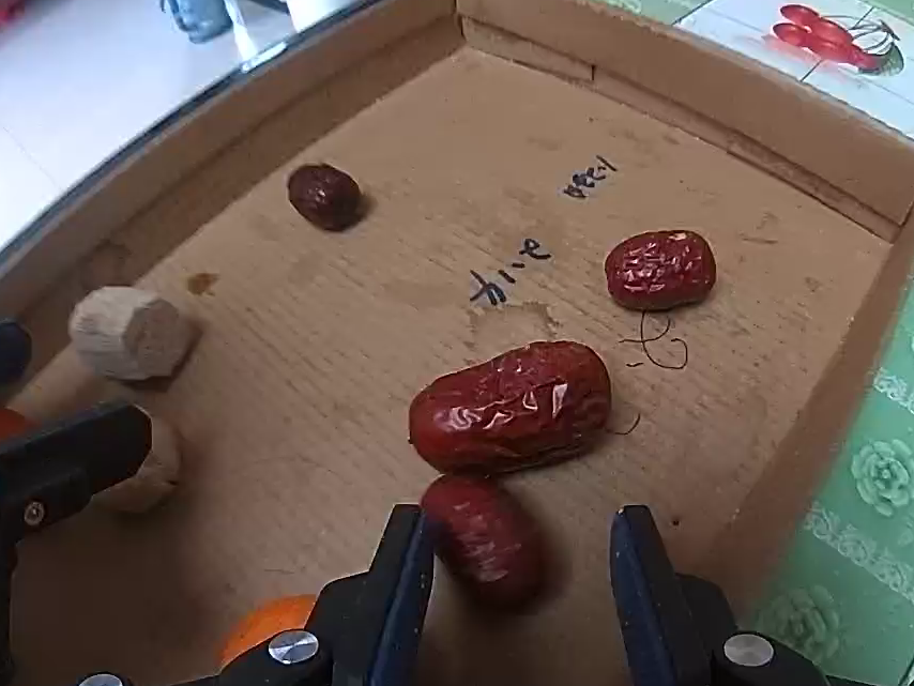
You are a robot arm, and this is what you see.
How much does the red date at pixel <535, 405> measure along its longest side? Use cm. Answer: 4
How far away from the viewer does the red date at pixel <535, 405> sit? Use cm. Answer: 14
need distance the dark fruit at pixel <328, 197> to the red date at pixel <535, 405>
Use cm. Answer: 10
Find the depth of the dark fruit at pixel <328, 197>. Use cm. Answer: 19
